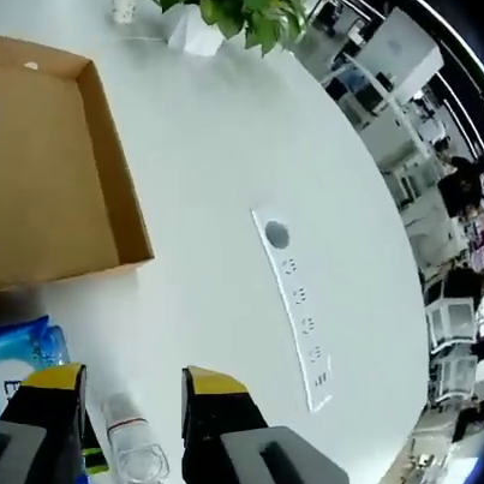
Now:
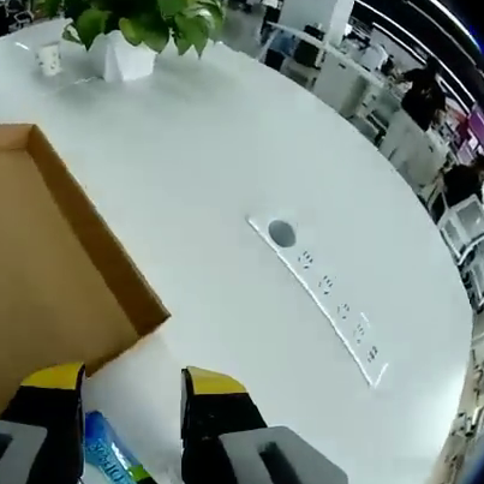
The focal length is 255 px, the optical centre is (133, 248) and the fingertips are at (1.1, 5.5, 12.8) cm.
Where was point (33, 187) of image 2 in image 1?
[71, 115]
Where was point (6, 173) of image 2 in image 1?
[51, 95]
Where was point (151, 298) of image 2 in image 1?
[143, 237]
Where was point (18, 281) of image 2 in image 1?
[33, 185]
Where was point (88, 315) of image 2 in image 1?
[82, 235]
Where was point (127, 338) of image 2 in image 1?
[109, 262]
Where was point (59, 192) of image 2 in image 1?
[94, 126]
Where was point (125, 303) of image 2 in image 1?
[117, 233]
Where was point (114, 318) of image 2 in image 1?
[103, 242]
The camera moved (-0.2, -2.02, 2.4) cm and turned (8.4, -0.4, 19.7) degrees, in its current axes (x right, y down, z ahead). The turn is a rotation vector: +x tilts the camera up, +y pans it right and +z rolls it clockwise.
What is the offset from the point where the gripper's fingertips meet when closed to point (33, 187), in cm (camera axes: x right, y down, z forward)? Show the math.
Match in image 1: (71, 115)
Lens distortion: too large to triangulate
Depth ≈ 27.5 cm
Right of the camera ≈ -11.8 cm
Down from the camera ≈ -7.0 cm
Offset = (right, down, depth) - fingertips = (-11.8, -7.0, 27.5) - (1.1, 5.5, 12.8) = (-12.9, -12.5, 14.7) cm
Would closing now pinch that exact spot? no
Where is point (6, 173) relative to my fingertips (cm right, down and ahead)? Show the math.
Match in image 1: (51, 95)
Lens distortion: too large to triangulate
Depth ≈ 26.9 cm
Right of the camera ≈ -15.3 cm
Down from the camera ≈ -9.0 cm
Offset = (right, down, depth) - fingertips = (-15.3, -9.0, 26.9) - (1.1, 5.5, 12.8) = (-16.4, -14.5, 14.1) cm
Would closing now pinch that exact spot? no
